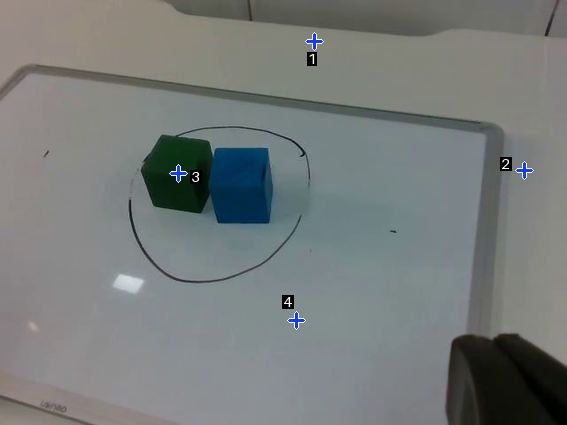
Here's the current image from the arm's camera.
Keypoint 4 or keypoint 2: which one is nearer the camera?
Checking keypoint 4 against keypoint 2, the one with less depth is keypoint 4.
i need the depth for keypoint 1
In this image, the depth of keypoint 1 is roughly 0.704 metres.
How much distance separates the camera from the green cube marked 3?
Looking through the camera, the green cube marked 3 is about 0.477 metres away.
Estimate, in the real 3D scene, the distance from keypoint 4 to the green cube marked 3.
As the crow flies, keypoint 4 to the green cube marked 3 is 0.167 metres.
